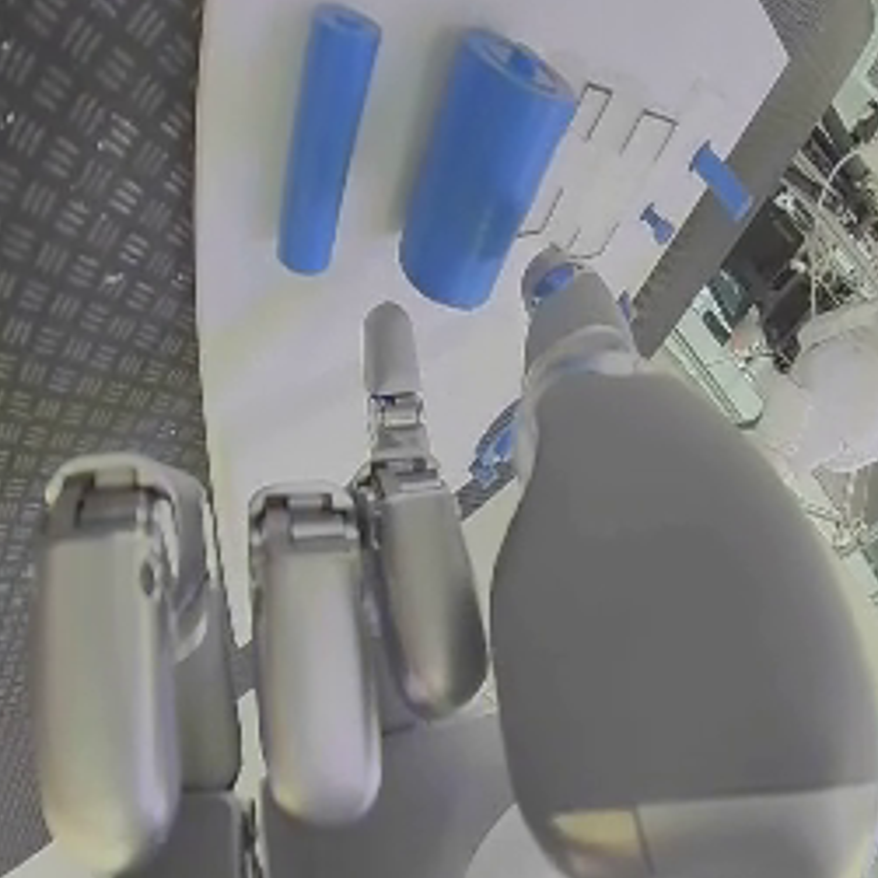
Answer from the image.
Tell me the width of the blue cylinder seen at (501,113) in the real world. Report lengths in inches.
1.2 inches.

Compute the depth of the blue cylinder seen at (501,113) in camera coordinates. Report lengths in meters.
0.104 meters.

